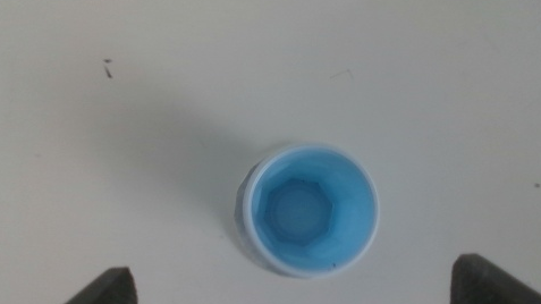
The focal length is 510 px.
> Checking: how far is the surface at (57, 272) from my camera right now?
0.335 metres.
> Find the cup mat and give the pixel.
Not in view.
> How far is the surface at (314, 120) from me, looking through this camera?
0.359 metres.
